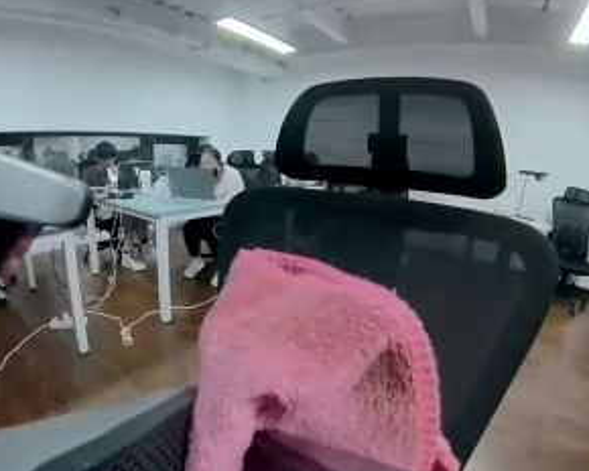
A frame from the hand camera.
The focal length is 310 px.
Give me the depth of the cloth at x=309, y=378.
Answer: The depth is 0.08 m.
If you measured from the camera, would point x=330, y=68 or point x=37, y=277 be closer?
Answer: Closer: point x=37, y=277
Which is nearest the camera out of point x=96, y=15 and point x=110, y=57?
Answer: Point x=96, y=15.
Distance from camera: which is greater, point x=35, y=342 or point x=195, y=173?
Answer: I think point x=195, y=173.
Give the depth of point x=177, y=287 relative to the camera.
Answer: About 2.32 m.
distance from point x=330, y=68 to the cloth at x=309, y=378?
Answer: I'd say 4.59 m.
